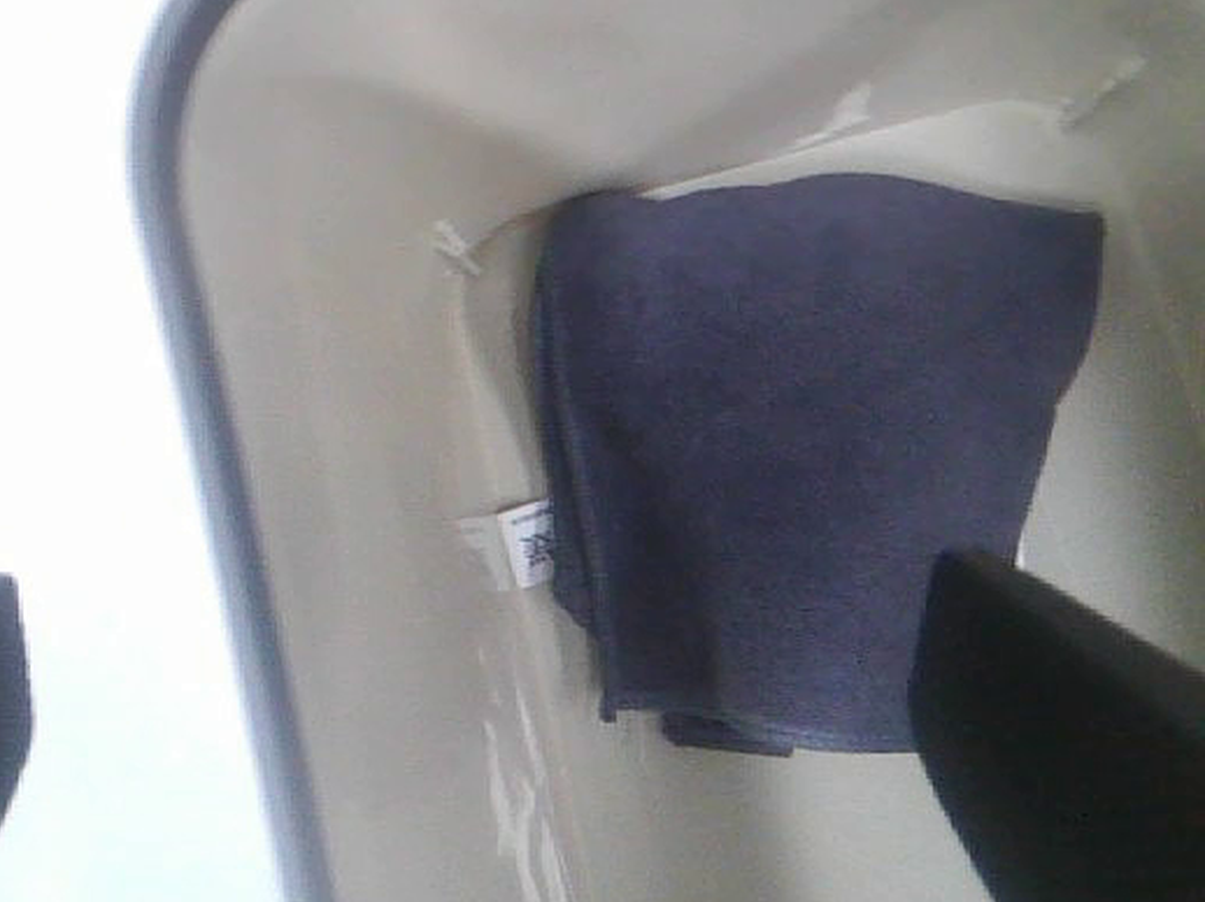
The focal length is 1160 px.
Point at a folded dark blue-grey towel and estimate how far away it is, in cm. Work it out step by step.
Position in the image: (810, 445)
Edges: (545, 463), (1043, 463)
Size in the image = 1043 - 545 = 498 px
Actual size: about 14.2 cm
Distance = focal length * actual size / size in the image = 1160 * 14.2 / 498 = 33.1 cm
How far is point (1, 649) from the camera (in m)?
0.114
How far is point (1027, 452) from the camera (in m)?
0.334
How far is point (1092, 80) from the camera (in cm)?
33.8
